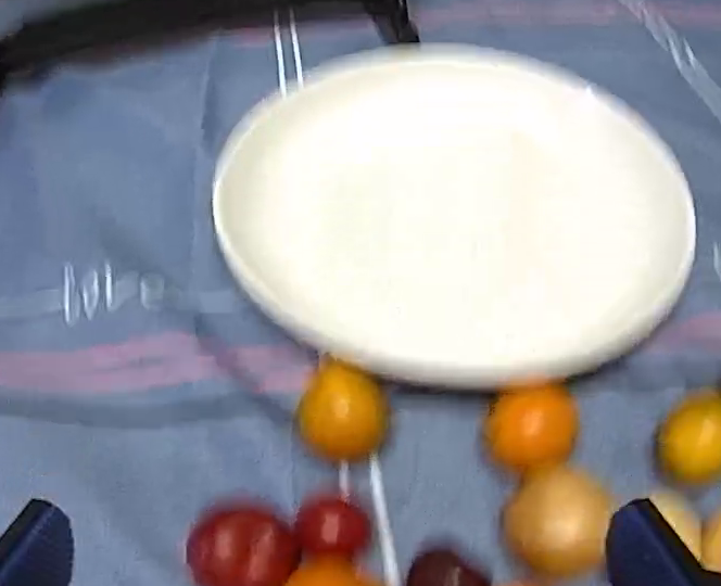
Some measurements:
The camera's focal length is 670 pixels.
Operator: Which of these is closer to the viewer: the point at 502,448 or the point at 35,233? Format: JSON
Robot: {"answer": "point at 502,448"}
Operator: Compute the depth of the point at 402,396 in camera coordinates. Answer in cm. Format: JSON
Robot: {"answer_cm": 29.8}
Operator: Distance of the point at 247,456 from the lens, in cm? Format: JSON
Robot: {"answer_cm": 27.9}
Operator: Estimate the distance from the camera to the point at 76,389. Answer in cm. Format: JSON
Robot: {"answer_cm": 29.9}
Operator: From the camera, how far is the point at 209,402, in cm? Format: JSON
Robot: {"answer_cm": 29.4}
Operator: Distance of the point at 60,419 from the lens, in cm? Format: JSON
Robot: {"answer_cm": 28.7}
Operator: How far are the point at 209,402 and the point at 247,456 from each other, in cm? Format: JSON
Robot: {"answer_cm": 3.3}
